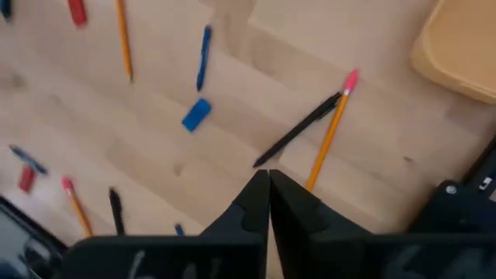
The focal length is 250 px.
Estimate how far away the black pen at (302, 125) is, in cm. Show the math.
True size ~ 14.0 cm
Edge pixels: (253, 165), (340, 95)
Size in pixels = sqrt((340 - 253)**2 + (165 - 95)**2) = 112 px
Depth = focal length * true size / size in pixels = 250 * 14.0 / 112 = 31.2 cm
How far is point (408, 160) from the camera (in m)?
0.291
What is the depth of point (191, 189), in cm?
36.9
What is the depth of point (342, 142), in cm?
30.8
